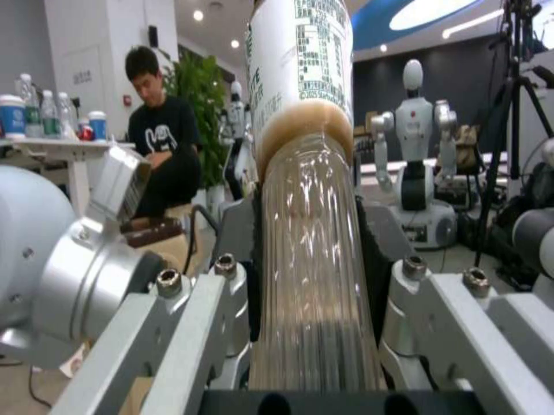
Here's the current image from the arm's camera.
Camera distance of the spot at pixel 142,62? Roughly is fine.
1.7 meters
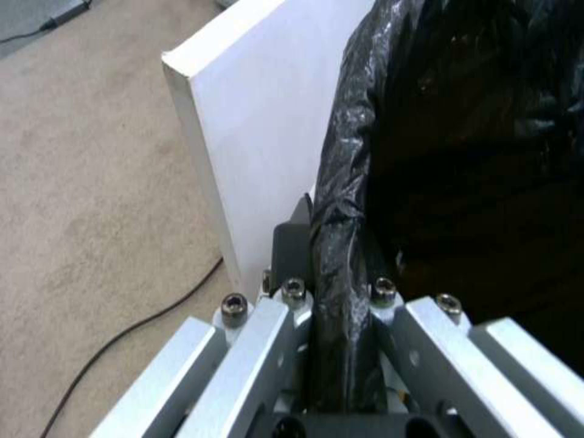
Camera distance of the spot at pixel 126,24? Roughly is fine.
1.0 meters
